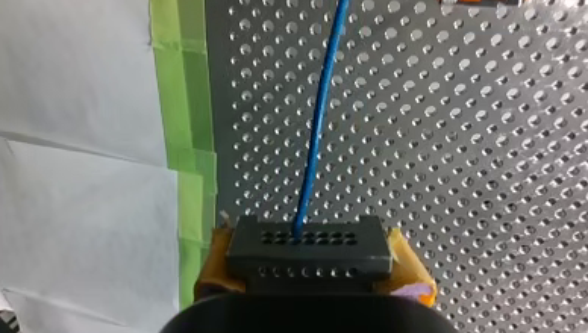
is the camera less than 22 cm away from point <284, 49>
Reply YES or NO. NO
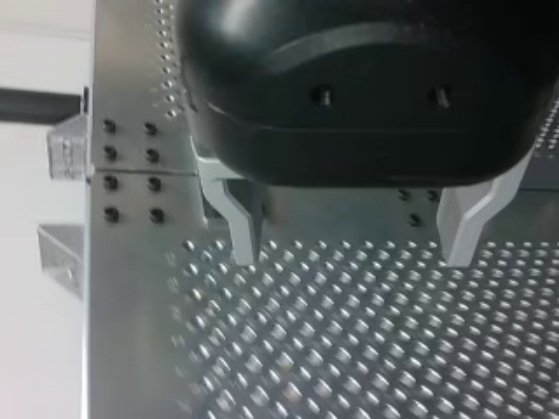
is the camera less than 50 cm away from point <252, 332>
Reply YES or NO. YES
